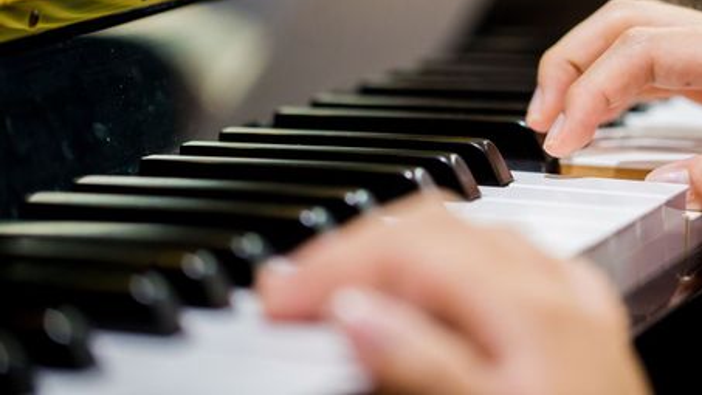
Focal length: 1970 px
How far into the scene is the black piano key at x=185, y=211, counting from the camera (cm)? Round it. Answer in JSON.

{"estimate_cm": 57}

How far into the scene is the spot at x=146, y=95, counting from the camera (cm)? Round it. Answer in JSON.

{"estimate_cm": 68}

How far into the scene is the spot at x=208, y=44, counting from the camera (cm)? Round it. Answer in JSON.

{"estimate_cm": 73}

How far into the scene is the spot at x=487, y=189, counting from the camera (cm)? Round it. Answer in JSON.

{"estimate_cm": 64}

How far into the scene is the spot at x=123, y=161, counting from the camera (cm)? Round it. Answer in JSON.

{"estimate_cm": 65}

